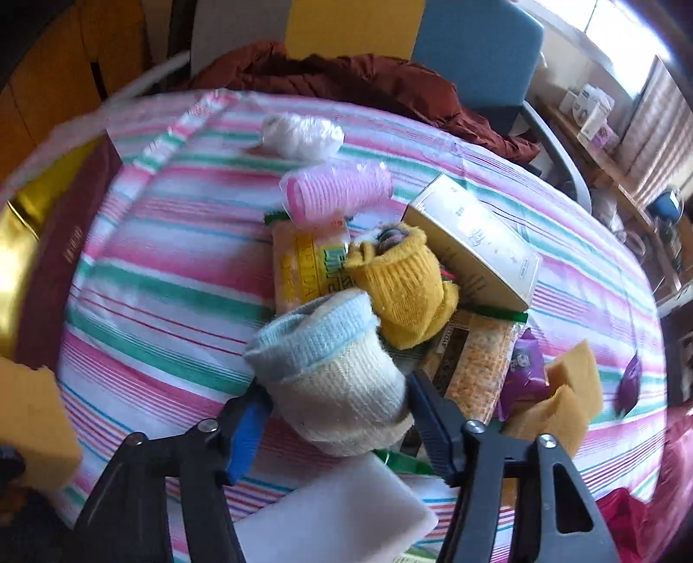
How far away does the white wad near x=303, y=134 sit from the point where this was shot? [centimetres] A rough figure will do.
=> 19 cm.
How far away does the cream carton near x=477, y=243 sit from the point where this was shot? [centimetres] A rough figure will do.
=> 14 cm.
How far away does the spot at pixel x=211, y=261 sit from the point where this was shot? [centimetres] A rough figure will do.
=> 16 cm.
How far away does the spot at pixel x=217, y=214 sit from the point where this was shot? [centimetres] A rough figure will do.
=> 18 cm.
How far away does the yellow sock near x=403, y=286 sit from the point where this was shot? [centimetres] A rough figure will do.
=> 11 cm.
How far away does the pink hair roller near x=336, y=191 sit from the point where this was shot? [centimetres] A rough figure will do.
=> 14 cm.
